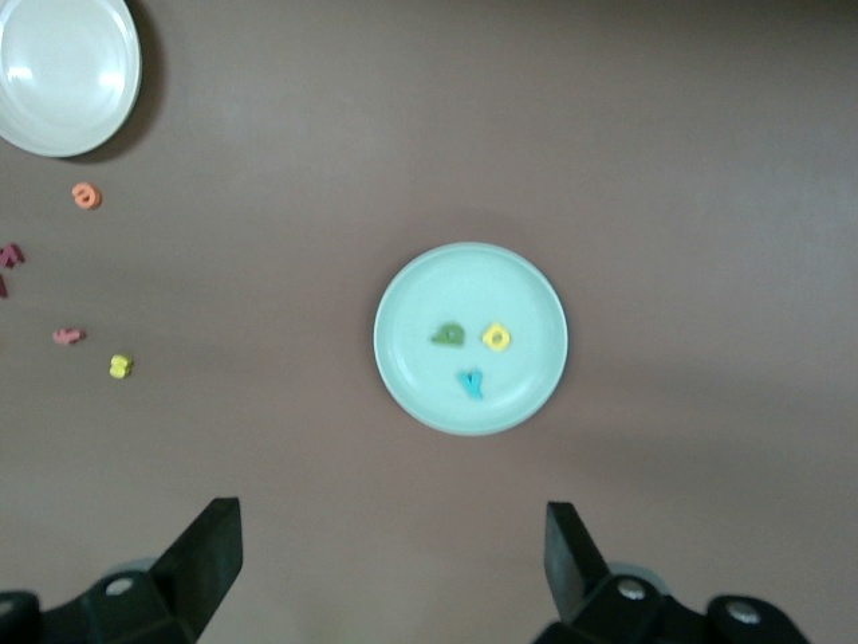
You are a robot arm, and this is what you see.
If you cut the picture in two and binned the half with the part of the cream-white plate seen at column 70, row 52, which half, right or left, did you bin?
Left.

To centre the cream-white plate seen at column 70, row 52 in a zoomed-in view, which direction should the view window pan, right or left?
Left.

